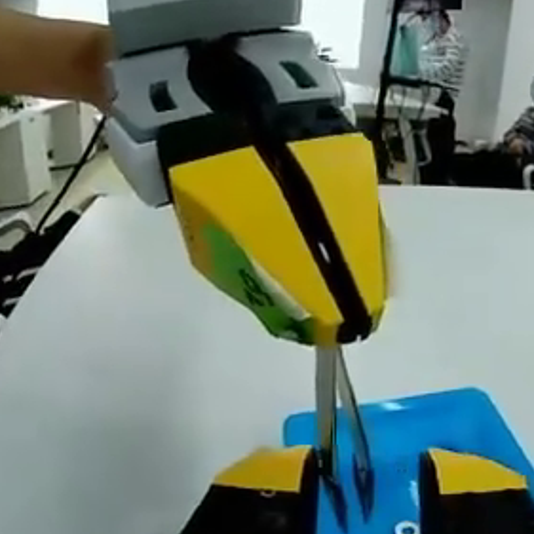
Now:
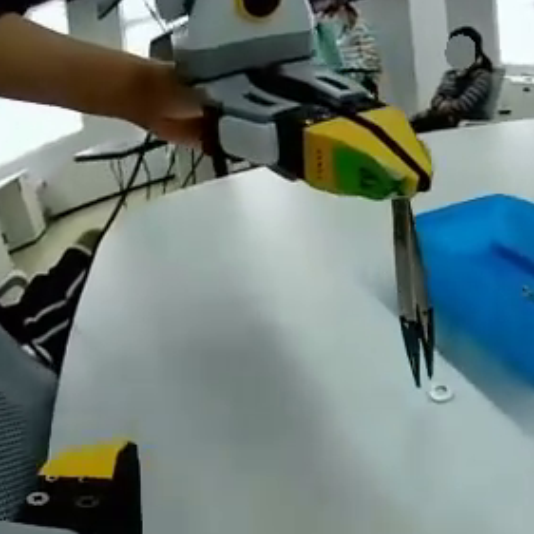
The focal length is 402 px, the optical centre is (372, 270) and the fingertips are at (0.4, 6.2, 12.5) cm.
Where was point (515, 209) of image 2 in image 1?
[484, 418]
